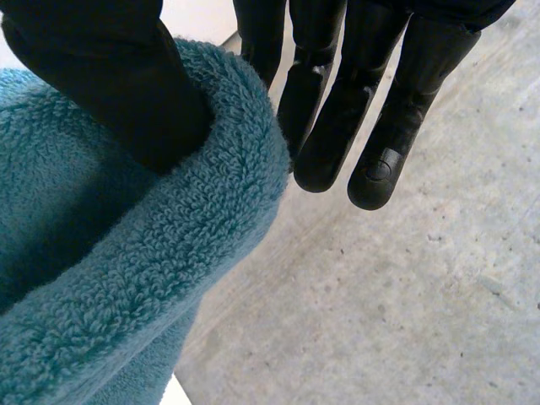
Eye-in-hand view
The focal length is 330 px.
> Determine whether pixel column 314, row 347 is positioned at a distance of less than 30 cm from the camera.
Nope
> how much further is pixel column 429, row 134 than pixel column 386, row 348 from the cam
10.4 cm
> what depth is pixel column 322, row 221 at
70.0 cm
> Please estimate how far pixel column 509, row 256 lies from pixel column 486, row 164.
18.0 cm
> How far does pixel column 314, row 347 sit from pixel column 429, row 134?
49.1 cm
> Distance between pixel column 262, row 315 and pixel column 386, row 348 please
23.8 cm
